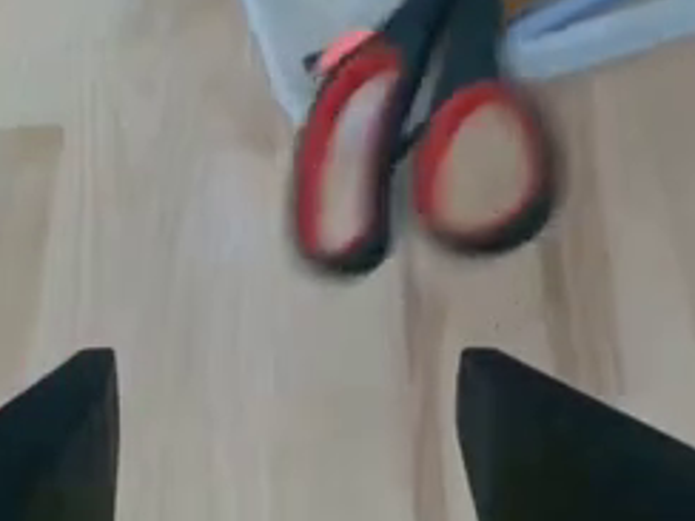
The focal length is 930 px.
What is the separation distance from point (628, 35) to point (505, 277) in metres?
0.11

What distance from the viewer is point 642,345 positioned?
320 mm

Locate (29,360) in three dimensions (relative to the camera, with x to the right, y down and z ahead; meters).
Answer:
(-0.119, 0.037, 0.333)

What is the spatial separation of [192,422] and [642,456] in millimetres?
252

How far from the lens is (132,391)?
1.066 feet

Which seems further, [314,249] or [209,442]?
[209,442]

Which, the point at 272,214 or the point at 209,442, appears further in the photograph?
the point at 272,214

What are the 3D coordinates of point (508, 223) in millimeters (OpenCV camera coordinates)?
(37, -9, 228)

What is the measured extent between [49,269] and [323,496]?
13.9 centimetres

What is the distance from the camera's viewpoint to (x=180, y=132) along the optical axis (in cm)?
37.6

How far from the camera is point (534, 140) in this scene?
23.1 centimetres

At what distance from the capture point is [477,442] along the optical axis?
105mm

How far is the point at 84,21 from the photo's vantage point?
40.9 centimetres

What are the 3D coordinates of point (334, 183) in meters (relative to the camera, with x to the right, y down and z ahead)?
(-0.004, -0.020, 0.245)

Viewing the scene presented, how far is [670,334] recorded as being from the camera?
0.32 meters

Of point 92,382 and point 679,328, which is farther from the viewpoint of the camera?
point 679,328

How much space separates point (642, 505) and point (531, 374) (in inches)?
1.16

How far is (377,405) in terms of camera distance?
1.039 feet

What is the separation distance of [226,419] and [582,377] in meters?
0.12

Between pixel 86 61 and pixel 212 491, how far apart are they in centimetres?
20.2

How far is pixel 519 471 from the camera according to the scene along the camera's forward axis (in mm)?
94

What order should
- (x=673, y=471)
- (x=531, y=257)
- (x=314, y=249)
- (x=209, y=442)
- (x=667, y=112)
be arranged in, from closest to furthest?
(x=673, y=471), (x=314, y=249), (x=209, y=442), (x=531, y=257), (x=667, y=112)

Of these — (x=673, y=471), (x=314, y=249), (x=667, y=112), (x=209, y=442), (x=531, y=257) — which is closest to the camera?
(x=673, y=471)
